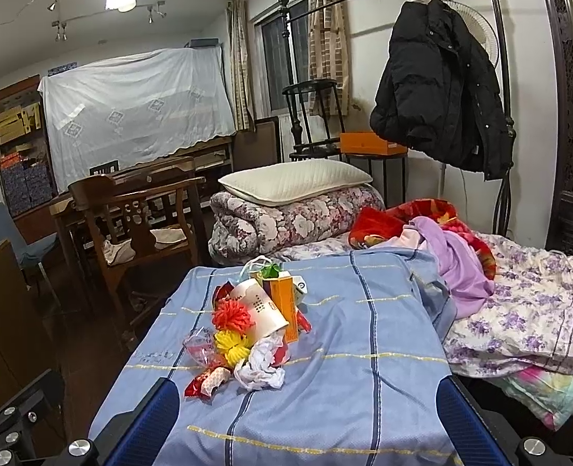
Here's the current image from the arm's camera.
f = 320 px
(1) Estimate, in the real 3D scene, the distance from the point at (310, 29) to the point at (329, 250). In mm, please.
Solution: 1754 mm
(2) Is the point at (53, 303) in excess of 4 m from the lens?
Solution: no
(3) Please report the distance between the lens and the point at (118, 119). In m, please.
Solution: 2.764 m
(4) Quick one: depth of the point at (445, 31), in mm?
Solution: 902 mm
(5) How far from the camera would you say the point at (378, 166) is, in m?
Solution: 1.987 m
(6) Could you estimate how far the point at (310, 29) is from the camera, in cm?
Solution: 198.5 cm
